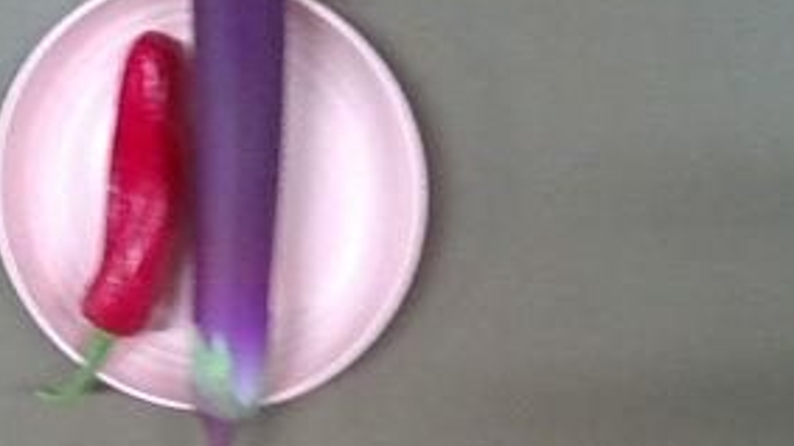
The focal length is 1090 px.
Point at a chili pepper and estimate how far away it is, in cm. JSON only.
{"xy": [147, 175], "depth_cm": 47.3}
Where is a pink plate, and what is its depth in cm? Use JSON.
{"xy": [352, 155], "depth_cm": 49.4}
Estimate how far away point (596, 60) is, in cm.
48.0
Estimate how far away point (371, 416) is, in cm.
53.6
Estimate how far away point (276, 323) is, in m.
0.516
